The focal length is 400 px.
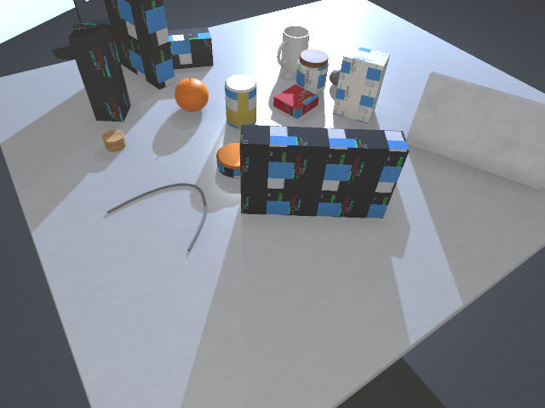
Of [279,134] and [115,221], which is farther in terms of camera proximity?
[115,221]

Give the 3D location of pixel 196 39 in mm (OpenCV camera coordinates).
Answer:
(-210, -454, 1101)

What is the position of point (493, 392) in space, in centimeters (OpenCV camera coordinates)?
(81.9, 69.9, 148.0)

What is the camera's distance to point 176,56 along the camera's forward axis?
3.682 ft

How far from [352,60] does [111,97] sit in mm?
564

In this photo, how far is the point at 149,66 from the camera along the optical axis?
41.22 inches

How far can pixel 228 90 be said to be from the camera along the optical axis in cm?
90.4

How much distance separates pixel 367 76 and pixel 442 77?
180 mm

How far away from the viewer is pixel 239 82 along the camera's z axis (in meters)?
0.918

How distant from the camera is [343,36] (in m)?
1.337

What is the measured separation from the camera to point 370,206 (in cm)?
77.8

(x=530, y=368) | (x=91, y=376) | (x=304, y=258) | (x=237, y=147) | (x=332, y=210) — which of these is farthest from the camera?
(x=530, y=368)

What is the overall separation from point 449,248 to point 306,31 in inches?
28.41

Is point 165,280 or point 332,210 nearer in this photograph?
point 165,280

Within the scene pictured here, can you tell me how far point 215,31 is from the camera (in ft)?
4.321

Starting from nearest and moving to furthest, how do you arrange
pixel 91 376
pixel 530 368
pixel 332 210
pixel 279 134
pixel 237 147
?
pixel 91 376 < pixel 279 134 < pixel 332 210 < pixel 237 147 < pixel 530 368

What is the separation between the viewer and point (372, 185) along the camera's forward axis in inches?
28.91

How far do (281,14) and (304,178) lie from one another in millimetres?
947

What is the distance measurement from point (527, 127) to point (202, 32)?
2.783 feet

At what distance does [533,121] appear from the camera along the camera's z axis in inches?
30.54

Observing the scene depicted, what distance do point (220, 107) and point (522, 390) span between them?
1495 mm

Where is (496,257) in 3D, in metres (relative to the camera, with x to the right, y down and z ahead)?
(0.421, 0.102, 0.752)

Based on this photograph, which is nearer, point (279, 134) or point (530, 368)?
point (279, 134)
